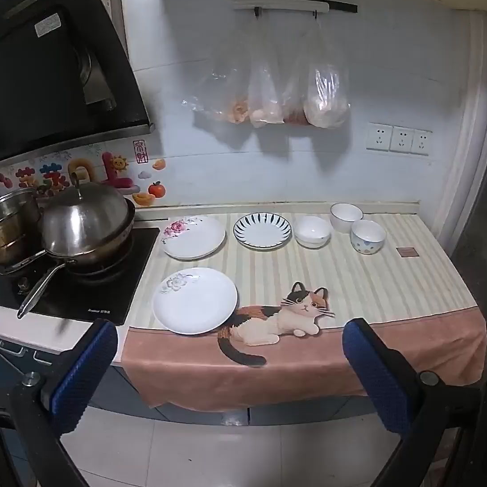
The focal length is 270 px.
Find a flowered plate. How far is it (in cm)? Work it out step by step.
Pixel: (188, 237)
Edges: (161, 239), (224, 236)
Span in the image = √((224 - 161)² + (239 - 236)²) = 63 px
True span ≈ 20.8 cm
Distance = focal length × true span / span in the image = 270 × 20.8 / 63 = 89.1 cm
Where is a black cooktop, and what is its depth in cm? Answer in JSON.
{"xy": [72, 296], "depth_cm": 69.9}
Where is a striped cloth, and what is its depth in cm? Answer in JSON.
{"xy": [379, 288], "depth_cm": 66.0}
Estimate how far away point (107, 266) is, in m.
0.716
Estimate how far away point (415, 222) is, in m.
0.872
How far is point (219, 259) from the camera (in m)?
0.796
